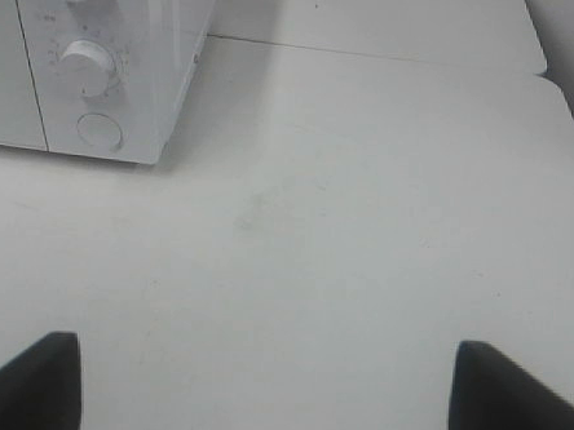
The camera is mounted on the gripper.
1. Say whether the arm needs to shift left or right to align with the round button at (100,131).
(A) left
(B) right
A
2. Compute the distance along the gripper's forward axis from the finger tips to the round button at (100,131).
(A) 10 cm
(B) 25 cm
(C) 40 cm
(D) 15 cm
C
